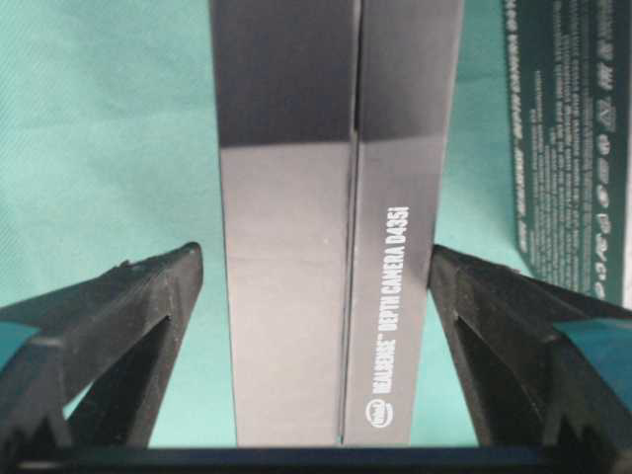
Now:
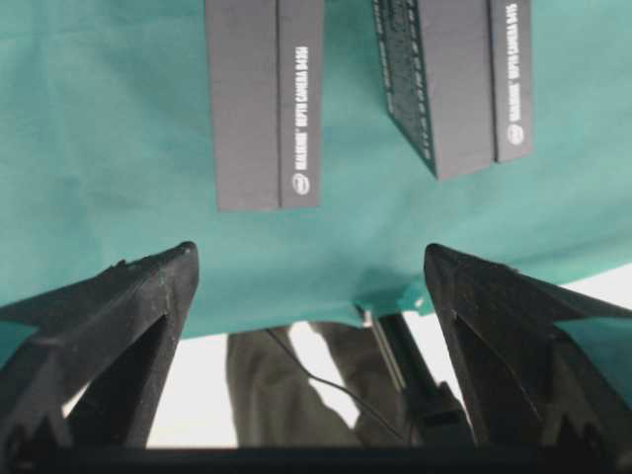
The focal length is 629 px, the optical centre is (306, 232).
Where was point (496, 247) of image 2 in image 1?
out of view
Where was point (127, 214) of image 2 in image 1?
hidden
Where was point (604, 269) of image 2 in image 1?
out of view
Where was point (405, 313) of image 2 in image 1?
out of view
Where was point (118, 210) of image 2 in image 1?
hidden
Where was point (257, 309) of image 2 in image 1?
out of view
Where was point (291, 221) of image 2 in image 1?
hidden
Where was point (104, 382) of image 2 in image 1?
on the gripper
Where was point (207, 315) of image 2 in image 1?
out of view
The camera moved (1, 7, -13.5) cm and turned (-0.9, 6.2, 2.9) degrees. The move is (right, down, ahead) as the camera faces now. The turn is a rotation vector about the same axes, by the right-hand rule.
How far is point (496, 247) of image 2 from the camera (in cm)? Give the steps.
Match in image 1: out of view, so can't triangulate
Depth ≈ 48.6 cm
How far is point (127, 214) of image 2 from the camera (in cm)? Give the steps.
Match in image 1: hidden, so can't triangulate
Depth ≈ 40.9 cm
